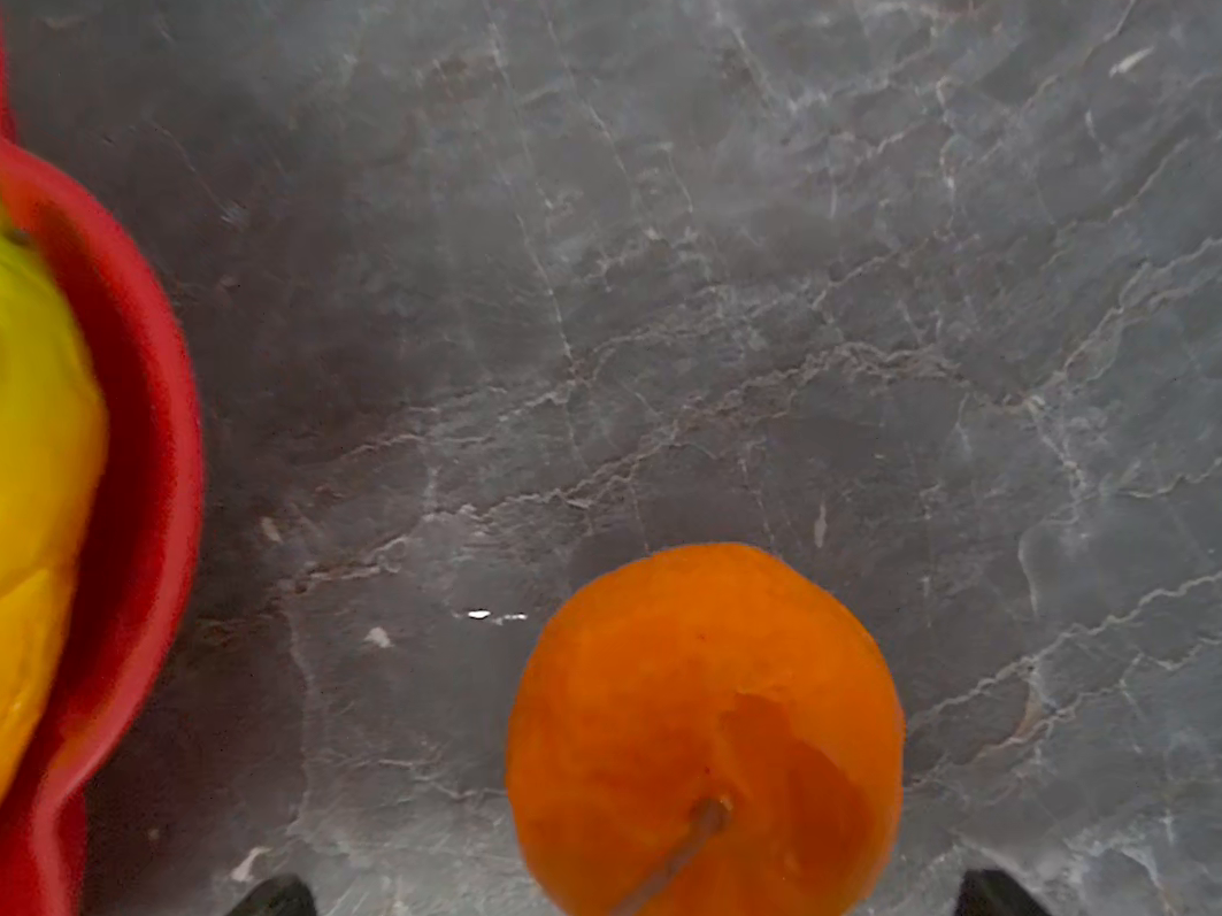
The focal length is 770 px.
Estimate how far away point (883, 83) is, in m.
0.148
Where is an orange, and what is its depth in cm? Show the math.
Pixel: (705, 680)
Endpoints: (559, 905), (850, 614)
Size in the image = √((850 − 559)² + (905 − 614)²) = 412 px
Physical size ≈ 5.5 cm
Distance from the camera = focal length × physical size / size in the image = 770 × 5.5 / 412 = 10.3 cm
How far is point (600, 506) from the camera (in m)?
0.146
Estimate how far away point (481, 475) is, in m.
0.148
